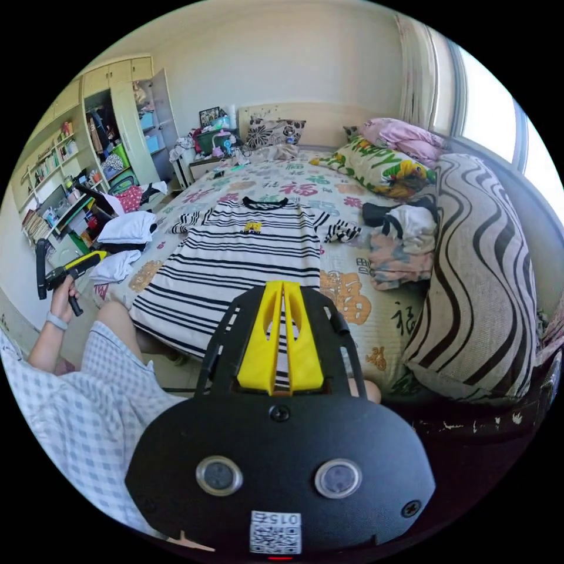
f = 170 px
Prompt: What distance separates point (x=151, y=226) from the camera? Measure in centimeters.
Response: 56.2 cm

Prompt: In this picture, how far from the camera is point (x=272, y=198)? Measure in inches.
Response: 26.1 in

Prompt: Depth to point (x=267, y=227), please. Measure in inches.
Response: 20.8 in

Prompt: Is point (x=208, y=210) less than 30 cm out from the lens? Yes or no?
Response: No

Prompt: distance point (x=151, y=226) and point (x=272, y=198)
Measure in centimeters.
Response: 55.3 cm

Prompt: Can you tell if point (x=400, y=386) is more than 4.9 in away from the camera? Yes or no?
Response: Yes

